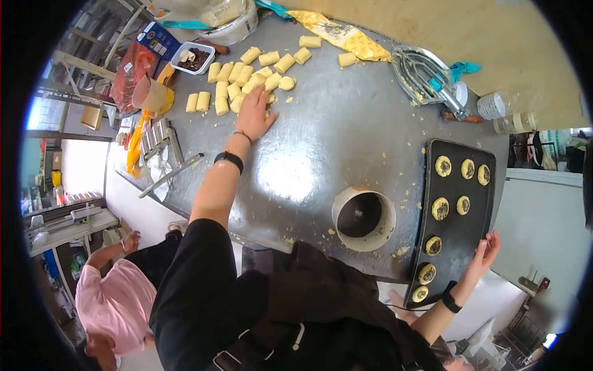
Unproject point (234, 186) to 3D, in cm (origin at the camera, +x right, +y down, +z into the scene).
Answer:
(-16.2, 0.2, 38.7)

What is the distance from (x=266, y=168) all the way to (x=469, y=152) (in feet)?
2.325

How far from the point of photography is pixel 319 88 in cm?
50.3

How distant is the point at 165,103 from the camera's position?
0.476 metres

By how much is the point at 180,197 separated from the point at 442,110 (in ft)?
3.140

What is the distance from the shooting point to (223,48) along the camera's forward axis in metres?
0.474

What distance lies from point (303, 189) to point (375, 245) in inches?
9.70

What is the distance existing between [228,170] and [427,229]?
601 millimetres

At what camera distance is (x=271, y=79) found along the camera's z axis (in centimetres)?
48.0

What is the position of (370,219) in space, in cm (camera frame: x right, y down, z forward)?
(17.4, 9.8, 52.5)

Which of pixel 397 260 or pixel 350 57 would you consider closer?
pixel 350 57

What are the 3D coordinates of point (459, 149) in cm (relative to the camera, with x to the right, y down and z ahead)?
(52.0, -12.7, 50.5)

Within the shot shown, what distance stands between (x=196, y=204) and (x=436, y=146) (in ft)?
2.209

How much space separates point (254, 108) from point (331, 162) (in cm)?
25.5

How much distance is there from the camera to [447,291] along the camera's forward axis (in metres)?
0.316

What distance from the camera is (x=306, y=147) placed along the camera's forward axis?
522 mm

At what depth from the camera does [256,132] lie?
1.501 feet

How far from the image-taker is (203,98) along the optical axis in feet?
1.588

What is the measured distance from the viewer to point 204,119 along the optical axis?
512 millimetres
